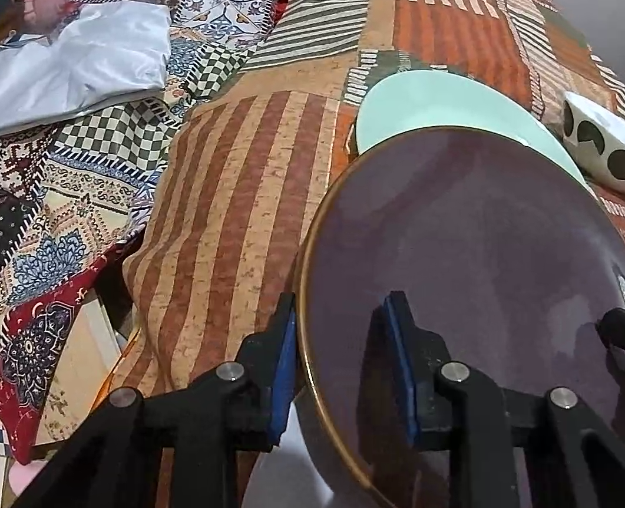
Operator: How far does point (327, 353) lie from the point of view of this shot?
Robot: About 10.8 cm
Operator: Estimate the camera's range to point (89, 309).
Robot: About 24.1 cm
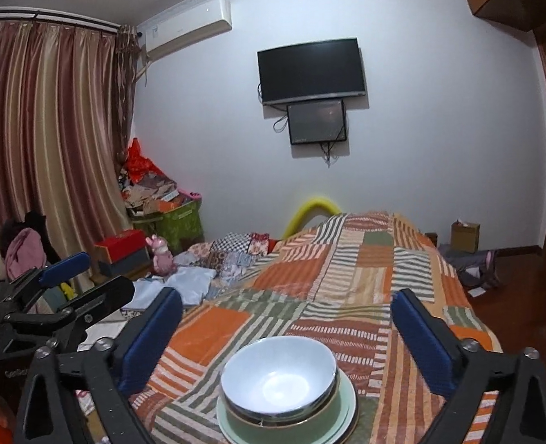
Operator: How far does point (126, 157) lie from the point of view of this shot?
Robot: About 202.1 cm
Operator: Estimate the camera's range to point (161, 326).
Robot: About 8.9 cm
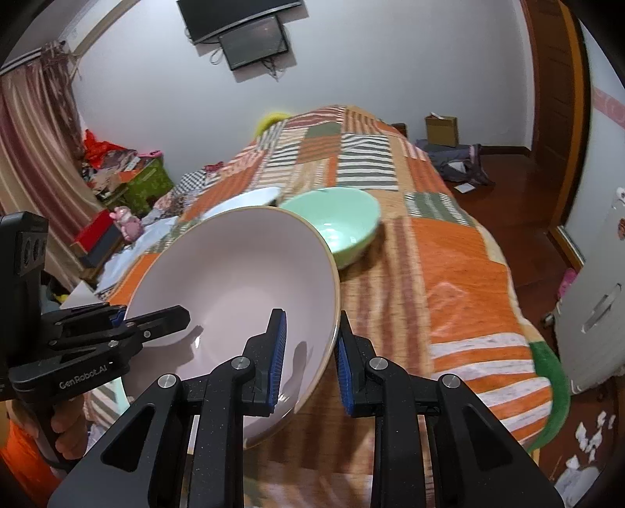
Operator: How far does point (320, 68) lie from the point of view of this shot?
Robot: About 117.2 cm
Operator: Estimate the camera's range to point (474, 186).
Robot: About 121.4 cm
